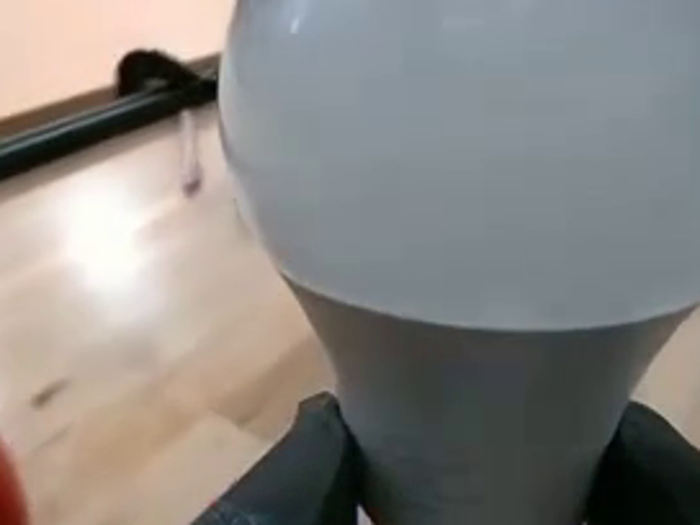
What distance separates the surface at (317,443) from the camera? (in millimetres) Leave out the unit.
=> 89
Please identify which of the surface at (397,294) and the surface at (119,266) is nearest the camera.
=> surface at (397,294)
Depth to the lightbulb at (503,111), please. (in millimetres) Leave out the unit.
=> 68
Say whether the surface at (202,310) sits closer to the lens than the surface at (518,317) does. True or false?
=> False
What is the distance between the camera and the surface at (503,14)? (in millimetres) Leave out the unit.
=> 68
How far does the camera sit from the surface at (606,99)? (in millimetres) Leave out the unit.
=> 68
